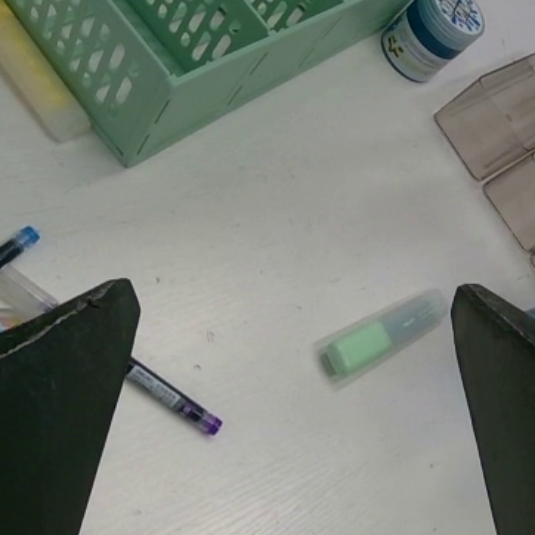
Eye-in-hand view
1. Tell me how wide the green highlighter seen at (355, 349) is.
around 3 cm
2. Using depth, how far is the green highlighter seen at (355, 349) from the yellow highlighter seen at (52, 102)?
around 24 cm
